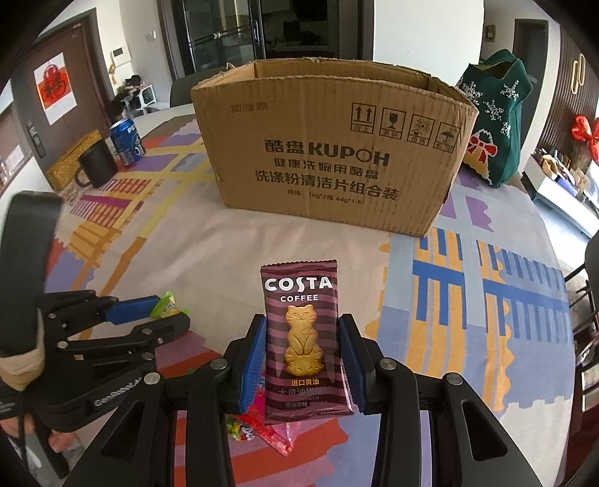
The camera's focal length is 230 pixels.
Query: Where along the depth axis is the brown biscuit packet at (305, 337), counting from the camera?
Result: 10.8 centimetres
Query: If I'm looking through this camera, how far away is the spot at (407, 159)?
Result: 15.2 centimetres
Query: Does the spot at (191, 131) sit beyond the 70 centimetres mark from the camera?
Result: no
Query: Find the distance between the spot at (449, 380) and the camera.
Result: 6.1 centimetres
